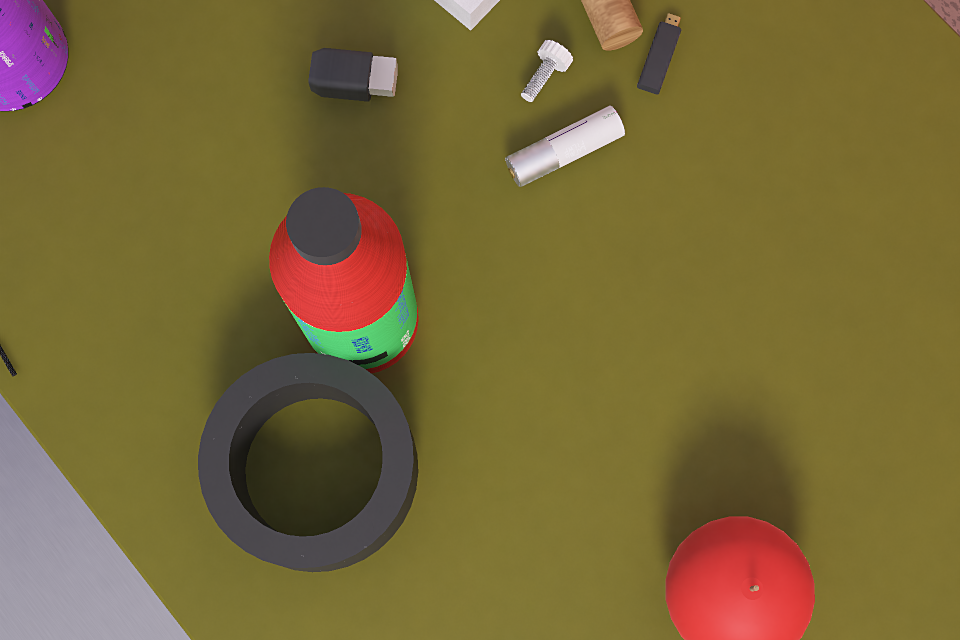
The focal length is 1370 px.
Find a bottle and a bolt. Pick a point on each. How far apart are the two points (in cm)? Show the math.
Bottle: at (345, 278), depth ~ 58.8 cm
Bolt: at (550, 62), depth ~ 75.7 cm
Gap in the image plane ~ 15.8 cm
Depth gap = 75.7 - 58.8 = 16.9 cm
Straight-line distance = sqrt(gap in the image plane**2 + depth gap**2) = sqrt(15.8**2 + 16.9**2) = 23.1 cm
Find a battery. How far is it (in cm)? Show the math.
Position in the image: (565, 146)
Edge pixels: (510, 173), (620, 119)
Size in pixels = sqrt((620 - 510)**2 + (173 - 119)**2) = 123 px
Actual size ~ 6.8 cm
Distance = focal length * actual size / size in pixels = 1370 * 6.8 / 123 = 75.7 cm
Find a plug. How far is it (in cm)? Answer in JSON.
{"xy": [660, 55], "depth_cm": 76.5}
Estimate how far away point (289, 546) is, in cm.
66.5
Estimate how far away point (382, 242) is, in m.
0.600
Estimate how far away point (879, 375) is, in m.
0.731
